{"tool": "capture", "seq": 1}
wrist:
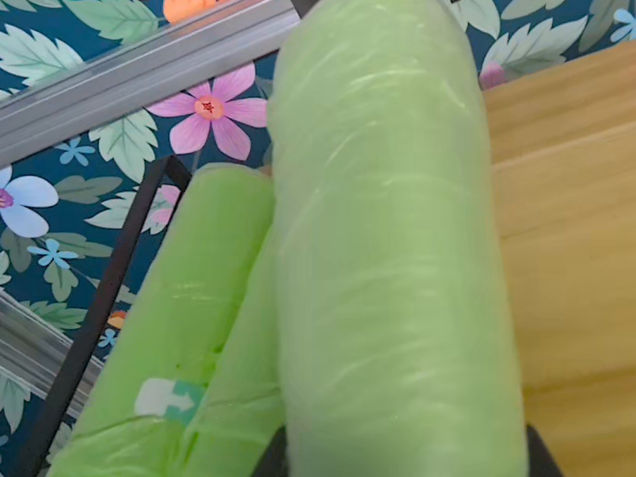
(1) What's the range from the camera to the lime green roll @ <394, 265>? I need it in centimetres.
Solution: 8.3
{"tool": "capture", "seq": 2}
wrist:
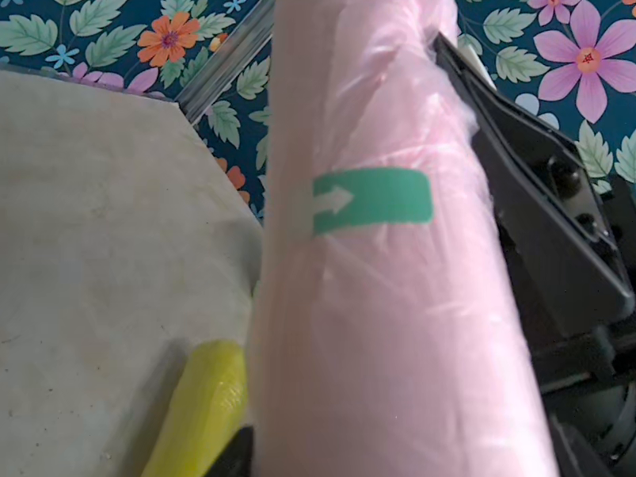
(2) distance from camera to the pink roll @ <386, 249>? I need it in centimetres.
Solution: 8.8
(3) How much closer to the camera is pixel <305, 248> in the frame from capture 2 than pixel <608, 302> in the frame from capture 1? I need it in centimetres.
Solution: 6.8
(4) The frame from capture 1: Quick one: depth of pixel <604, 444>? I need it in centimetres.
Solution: 14.2
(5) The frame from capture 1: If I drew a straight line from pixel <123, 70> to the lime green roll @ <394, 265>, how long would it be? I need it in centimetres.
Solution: 31.0
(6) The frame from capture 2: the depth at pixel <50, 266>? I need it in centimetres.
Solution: 47.8
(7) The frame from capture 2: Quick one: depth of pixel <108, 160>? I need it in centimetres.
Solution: 61.3
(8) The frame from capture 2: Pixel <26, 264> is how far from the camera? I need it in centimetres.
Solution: 46.3
